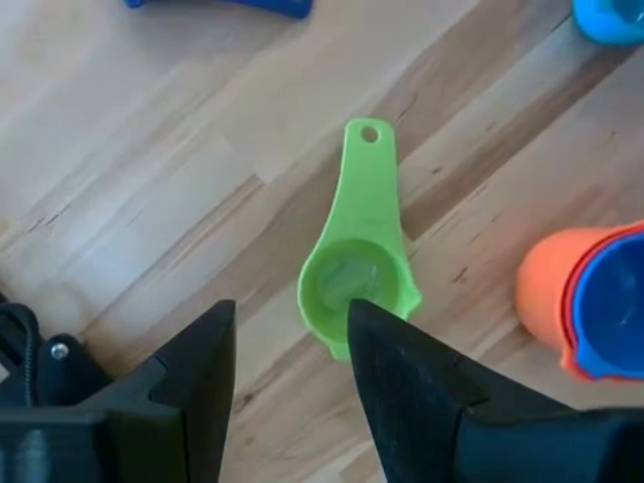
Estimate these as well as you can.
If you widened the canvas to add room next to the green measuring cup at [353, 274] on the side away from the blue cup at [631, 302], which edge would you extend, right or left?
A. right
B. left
B. left
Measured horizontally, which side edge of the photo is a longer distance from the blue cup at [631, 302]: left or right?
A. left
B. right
A. left
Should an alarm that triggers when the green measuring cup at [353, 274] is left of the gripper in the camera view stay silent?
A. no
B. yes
B. yes
